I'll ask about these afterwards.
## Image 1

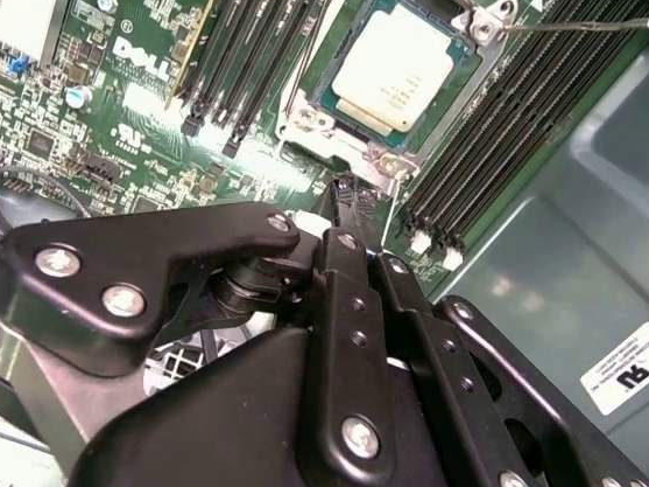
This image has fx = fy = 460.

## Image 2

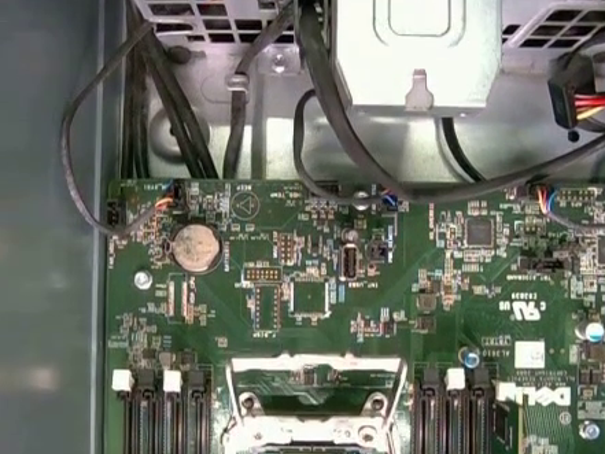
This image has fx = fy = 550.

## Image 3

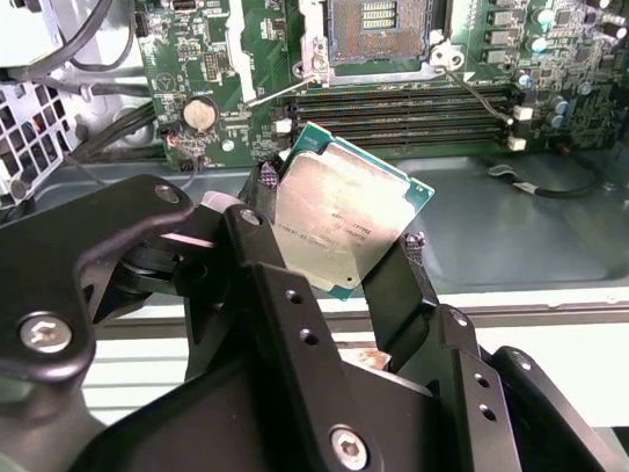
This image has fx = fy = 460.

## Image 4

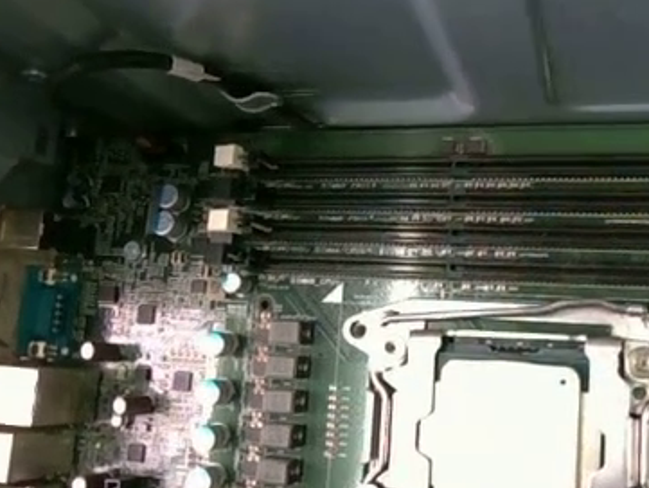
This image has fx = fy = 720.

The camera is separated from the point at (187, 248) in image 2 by 230 mm.
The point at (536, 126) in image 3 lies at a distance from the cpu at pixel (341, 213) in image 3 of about 218 mm.
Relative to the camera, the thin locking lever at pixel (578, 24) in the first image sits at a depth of 153 mm.
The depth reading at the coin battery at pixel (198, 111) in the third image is 291 mm.
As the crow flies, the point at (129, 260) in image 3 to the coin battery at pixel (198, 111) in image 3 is 209 mm.
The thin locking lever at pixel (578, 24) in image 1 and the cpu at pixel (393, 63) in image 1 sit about 71 mm from each other.
